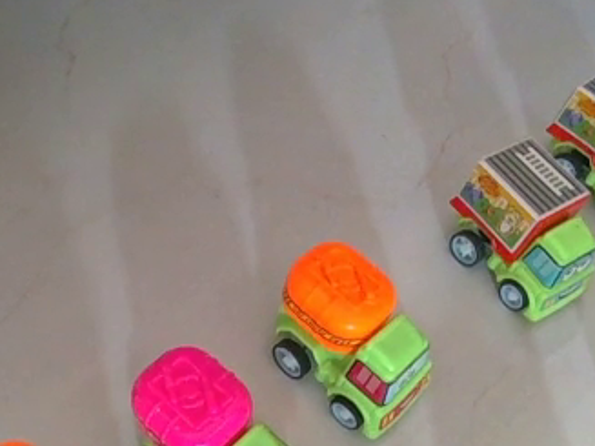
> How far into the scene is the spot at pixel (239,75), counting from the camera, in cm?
30.2 centimetres
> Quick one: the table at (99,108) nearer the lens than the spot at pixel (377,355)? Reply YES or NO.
NO
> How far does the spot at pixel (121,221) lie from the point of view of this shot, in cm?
24.4 centimetres
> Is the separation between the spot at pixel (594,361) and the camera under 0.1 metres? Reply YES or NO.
NO
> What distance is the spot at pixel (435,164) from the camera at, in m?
0.289 metres
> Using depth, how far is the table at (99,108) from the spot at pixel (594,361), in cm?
20.0 centimetres
